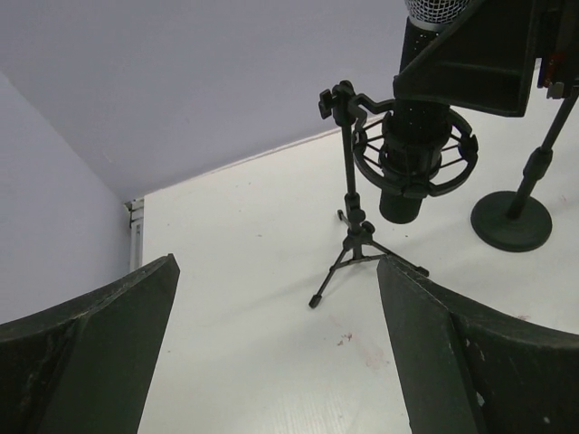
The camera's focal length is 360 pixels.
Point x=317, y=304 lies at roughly 53 cm from the camera.
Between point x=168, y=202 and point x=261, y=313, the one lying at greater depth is point x=168, y=202.
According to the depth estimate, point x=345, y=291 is 54 cm from the camera.
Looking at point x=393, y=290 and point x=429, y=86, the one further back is point x=429, y=86.
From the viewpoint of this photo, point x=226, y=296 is 57 cm away.
